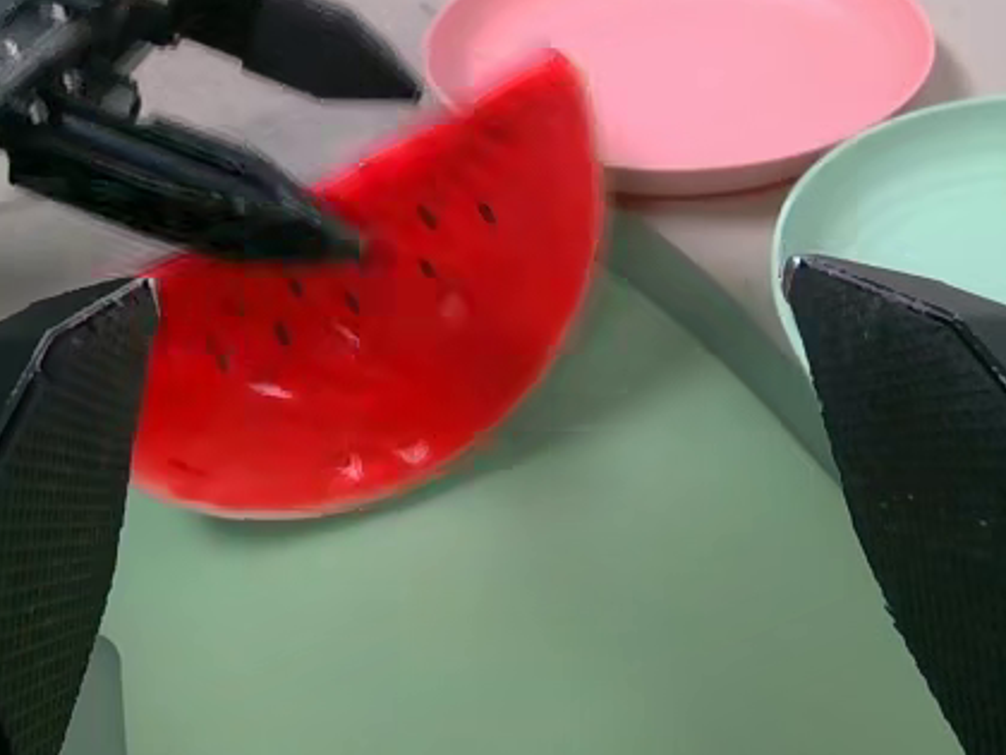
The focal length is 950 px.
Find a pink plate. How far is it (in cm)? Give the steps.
Location: (729, 53)
Opposite edges: (429, 65), (932, 65)
Size in the image = 932 − 429 = 503 px
Actual size ≈ 18.3 cm
Depth = focal length × actual size / size in the image = 950 × 18.3 / 503 = 34.6 cm
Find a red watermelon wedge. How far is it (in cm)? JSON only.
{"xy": [310, 389], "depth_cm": 23.5}
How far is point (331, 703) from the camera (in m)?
0.204
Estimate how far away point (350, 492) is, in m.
0.237
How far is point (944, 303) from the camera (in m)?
0.078
